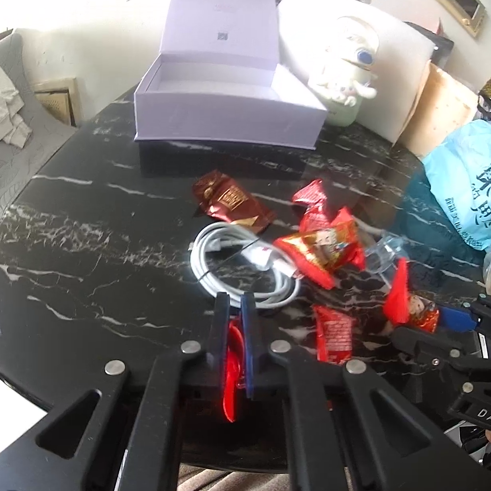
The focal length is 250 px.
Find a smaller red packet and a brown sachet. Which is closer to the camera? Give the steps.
Smaller red packet: at (334, 334), depth ≈ 14.0 cm
Brown sachet: at (230, 203), depth ≈ 19.8 cm
Depths: 14.0 < 19.8
Closer to the camera: smaller red packet
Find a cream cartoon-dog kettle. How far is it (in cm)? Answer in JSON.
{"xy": [350, 71], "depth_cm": 27.2}
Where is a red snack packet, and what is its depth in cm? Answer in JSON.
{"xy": [410, 306], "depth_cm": 12.2}
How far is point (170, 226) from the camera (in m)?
0.189
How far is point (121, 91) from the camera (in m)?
0.679
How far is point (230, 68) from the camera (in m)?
0.382
